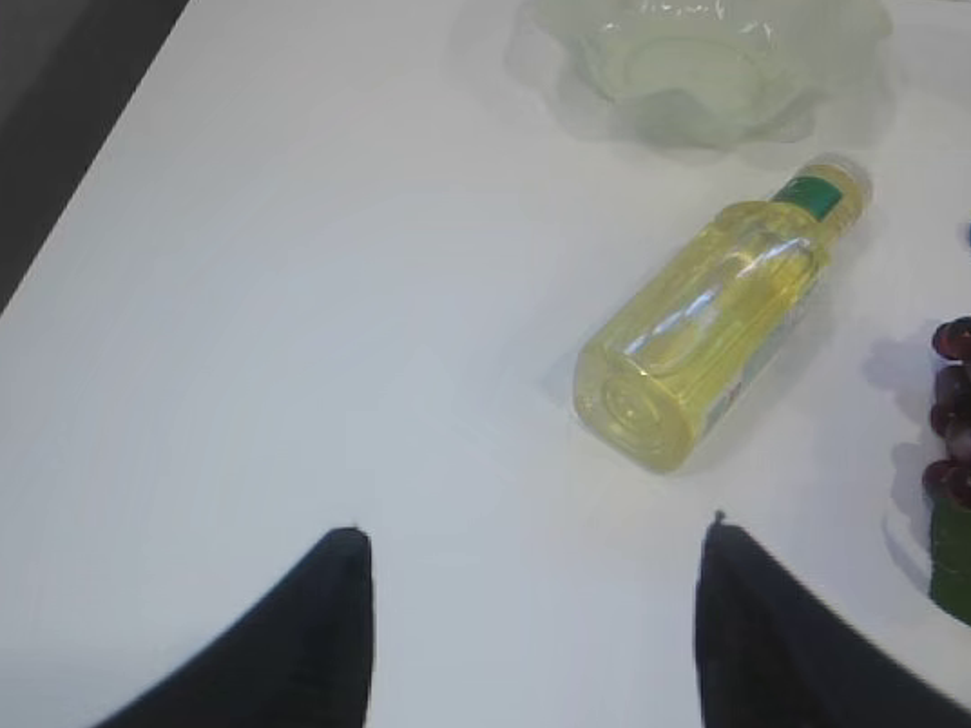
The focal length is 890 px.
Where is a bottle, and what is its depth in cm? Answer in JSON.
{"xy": [662, 372], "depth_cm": 37.0}
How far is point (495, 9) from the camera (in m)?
0.622
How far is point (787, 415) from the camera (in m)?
0.421
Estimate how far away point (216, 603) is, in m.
0.357
